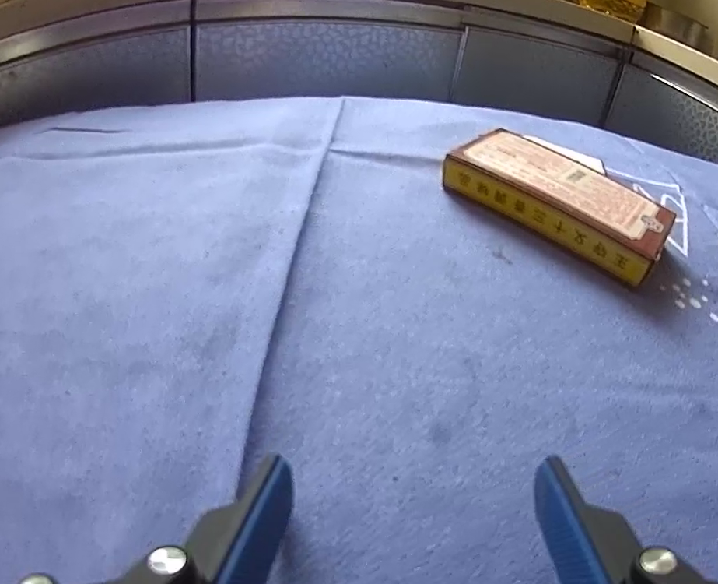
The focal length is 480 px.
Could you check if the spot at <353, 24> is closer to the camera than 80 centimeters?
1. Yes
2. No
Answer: 1
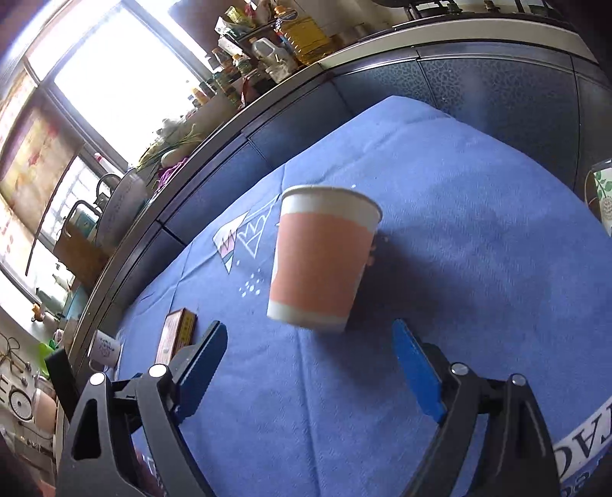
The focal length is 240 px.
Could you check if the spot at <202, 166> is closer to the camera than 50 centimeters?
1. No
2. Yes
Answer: 1
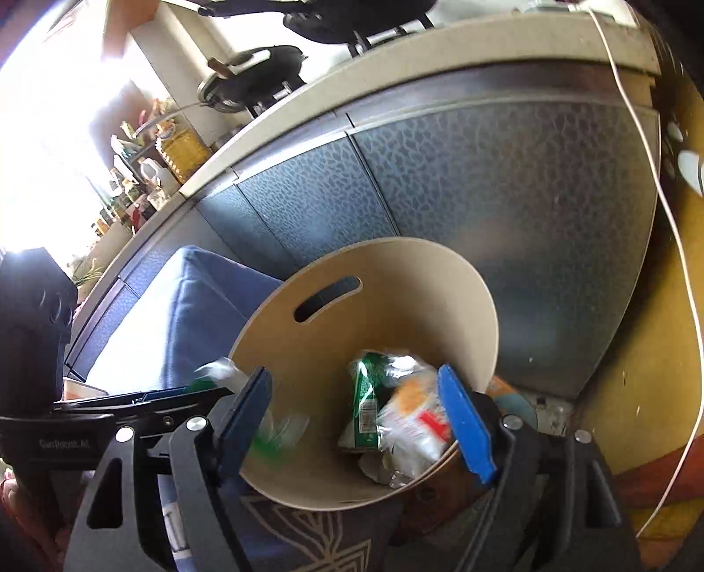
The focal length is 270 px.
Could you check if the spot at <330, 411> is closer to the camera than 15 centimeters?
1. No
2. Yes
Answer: 1
